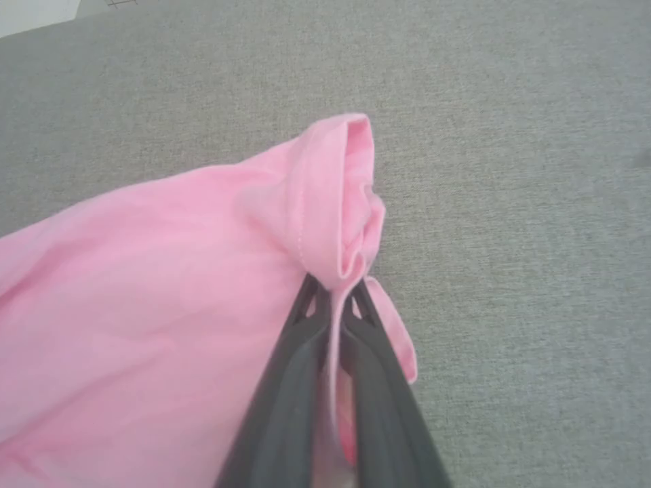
Q1. How much more distant than pixel (256, 263) is pixel (401, 22)? (Unit: inches) Leave out the unit.
A1. 2.8

Q2. is pixel (46, 188) further away than 4 inches from cam
Yes or no?
A2. yes

Q3. Guess how far pixel (32, 274) is from the lens. (Unit: inches) Leave out the unit.
A3. 6.0

Q4. Of pixel (565, 95) and pixel (137, 238), which sits deeper in the scene?
A4. pixel (565, 95)

Q5. So how far away from us is pixel (177, 181) in this picture? (Unit: inches) Leave out the unit.
A5. 6.4

Q6. What is the distance between pixel (256, 263) and pixel (177, 181), measured point to point? (Unit: inches) Leave out the unit.
A6. 2.4

Q7. Estimate, in the real 3D scene, the distance from pixel (137, 238) to pixel (401, 22). (Unit: inches) Leave out the unit.
A7. 8.0

